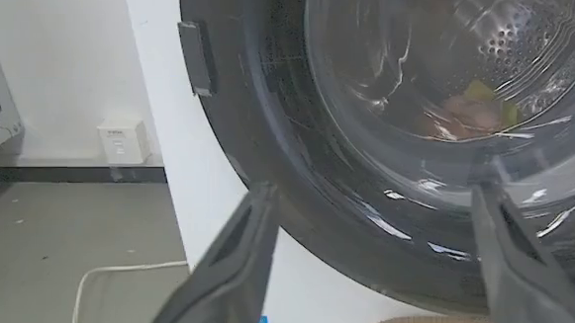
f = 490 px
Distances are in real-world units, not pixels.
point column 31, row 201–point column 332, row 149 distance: 985 mm.
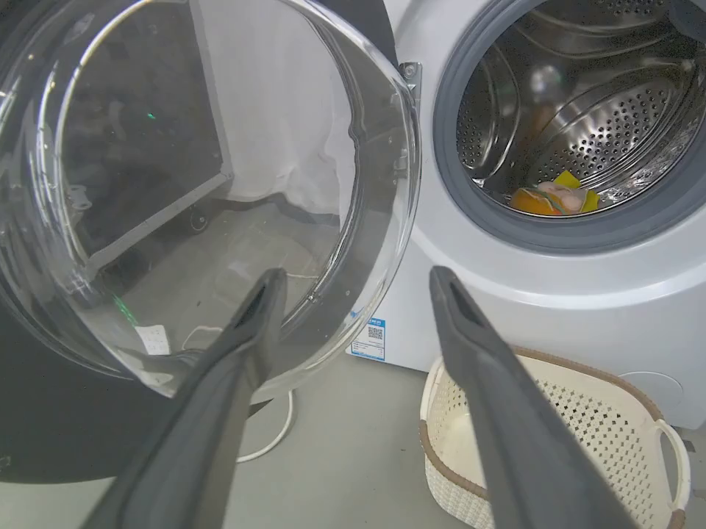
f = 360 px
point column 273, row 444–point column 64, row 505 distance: 326 mm.
